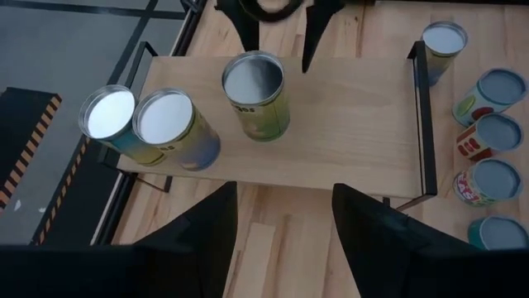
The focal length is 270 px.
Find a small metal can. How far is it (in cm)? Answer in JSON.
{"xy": [171, 127], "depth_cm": 27.7}
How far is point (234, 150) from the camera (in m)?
0.361
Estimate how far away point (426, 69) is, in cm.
32.7
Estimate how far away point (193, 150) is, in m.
0.306
